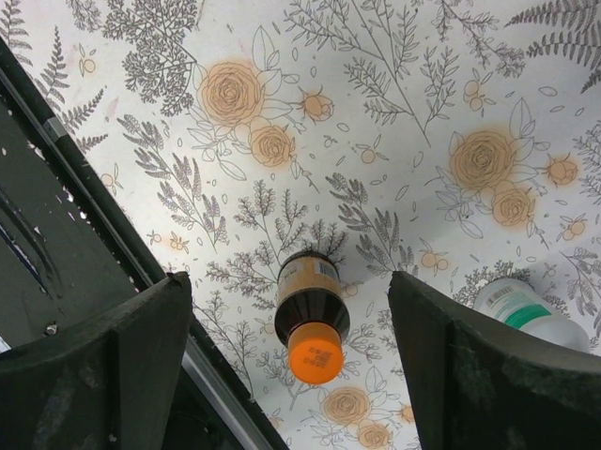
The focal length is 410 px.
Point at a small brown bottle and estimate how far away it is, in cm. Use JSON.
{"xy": [312, 316], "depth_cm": 22.1}
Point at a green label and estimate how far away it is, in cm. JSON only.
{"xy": [532, 311], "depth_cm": 25.4}
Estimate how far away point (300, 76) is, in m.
0.255
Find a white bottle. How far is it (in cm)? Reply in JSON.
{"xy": [508, 302], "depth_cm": 27.3}
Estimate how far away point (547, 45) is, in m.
0.249
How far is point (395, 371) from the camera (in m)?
0.325
